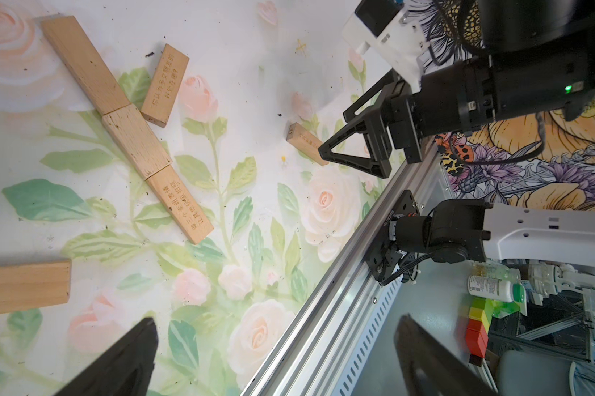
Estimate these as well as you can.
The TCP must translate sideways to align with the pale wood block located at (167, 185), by 106 mm to the left.
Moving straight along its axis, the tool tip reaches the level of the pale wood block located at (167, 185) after 149 mm.
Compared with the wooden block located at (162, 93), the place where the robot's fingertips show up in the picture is lower.
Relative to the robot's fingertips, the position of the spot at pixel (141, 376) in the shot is lower.
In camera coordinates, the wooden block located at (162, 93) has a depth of 238 mm.
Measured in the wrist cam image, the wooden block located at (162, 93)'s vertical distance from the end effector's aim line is 63 mm up.
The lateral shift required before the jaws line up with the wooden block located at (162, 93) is 113 mm to the left.
